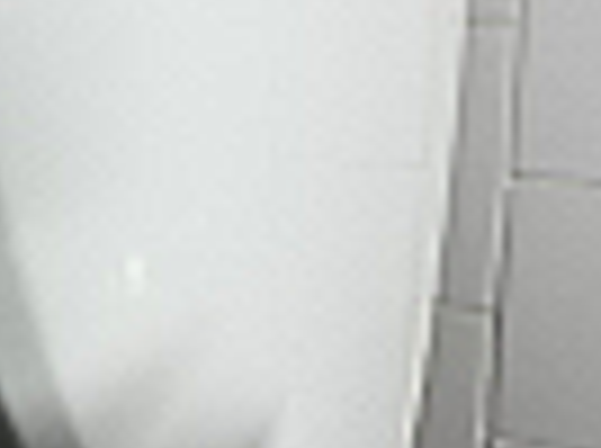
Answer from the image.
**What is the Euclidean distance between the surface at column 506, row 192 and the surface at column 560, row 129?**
approx 1.6 inches

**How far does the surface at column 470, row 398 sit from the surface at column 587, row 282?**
Looks like 3.7 inches.

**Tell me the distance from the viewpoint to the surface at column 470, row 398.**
Looks like 19.8 inches.

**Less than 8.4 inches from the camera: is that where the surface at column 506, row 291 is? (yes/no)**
No

